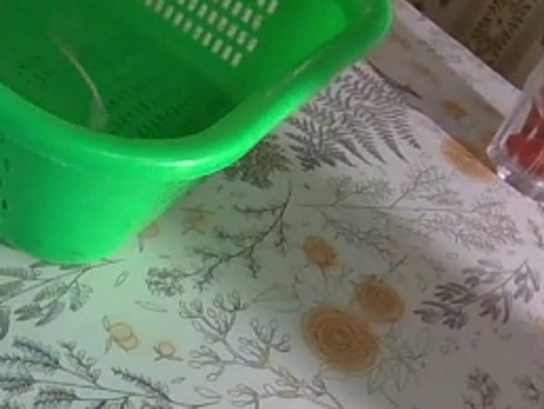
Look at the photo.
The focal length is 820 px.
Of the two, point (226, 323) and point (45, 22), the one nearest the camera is point (226, 323).
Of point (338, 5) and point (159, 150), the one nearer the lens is point (159, 150).
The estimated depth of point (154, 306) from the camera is 35.5 centimetres.
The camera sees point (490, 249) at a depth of 49.3 centimetres.
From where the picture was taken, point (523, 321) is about 45.6 centimetres away.
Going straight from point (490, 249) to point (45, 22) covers 28.7 centimetres.
